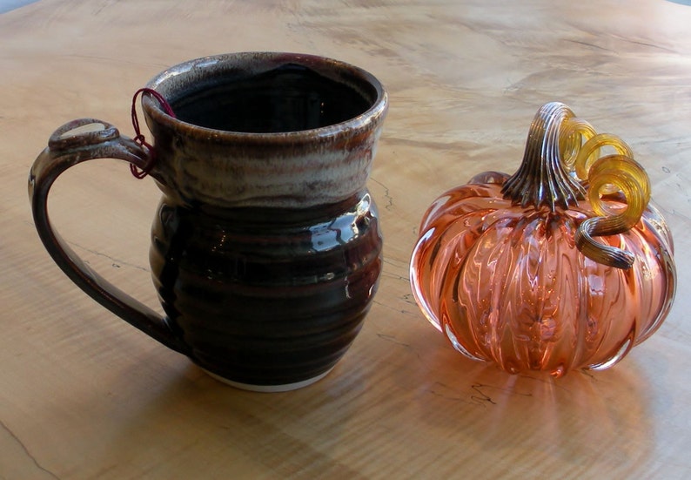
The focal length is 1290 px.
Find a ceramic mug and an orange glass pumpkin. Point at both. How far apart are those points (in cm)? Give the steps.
Ceramic mug: at (245, 212), depth ≈ 47.6 cm
Orange glass pumpkin: at (548, 256), depth ≈ 52.3 cm
Offset in the image plane ≈ 12.1 cm
Depth offset = 52.3 - 47.6 = 4.7 cm
Distance = √(offset in the image plane² + depth offset²) = √(12.1² + 4.7²) = 13.0 cm
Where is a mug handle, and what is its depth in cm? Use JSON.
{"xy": [39, 186], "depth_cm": 47.6}
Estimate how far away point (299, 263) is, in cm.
48.8
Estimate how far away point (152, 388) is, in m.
0.529
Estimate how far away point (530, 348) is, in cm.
52.9
